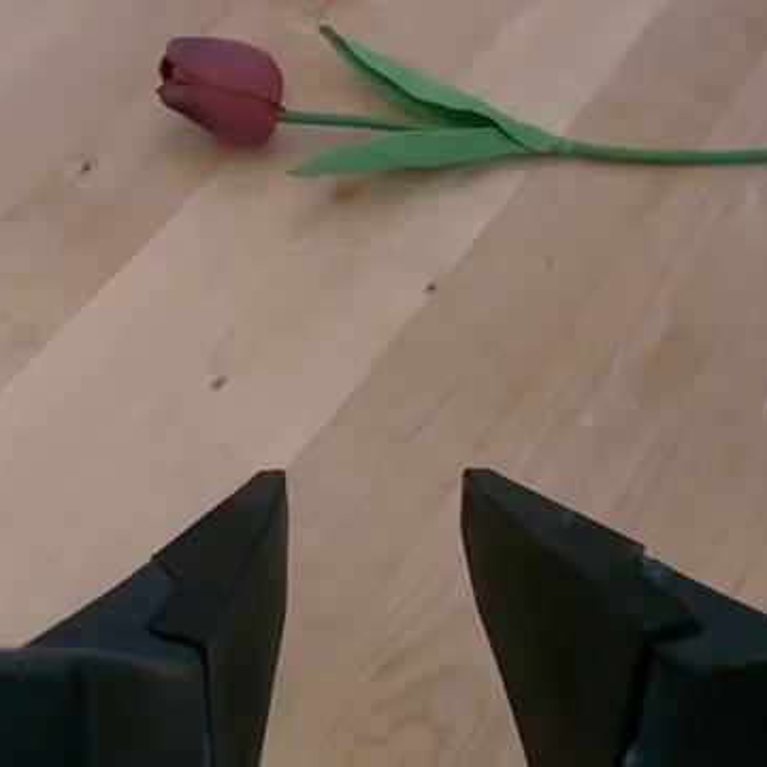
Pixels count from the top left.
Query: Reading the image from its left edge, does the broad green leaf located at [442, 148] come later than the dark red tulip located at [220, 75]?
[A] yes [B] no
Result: A
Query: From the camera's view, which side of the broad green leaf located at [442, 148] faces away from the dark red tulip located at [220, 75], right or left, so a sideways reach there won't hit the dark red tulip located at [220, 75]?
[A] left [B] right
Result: B
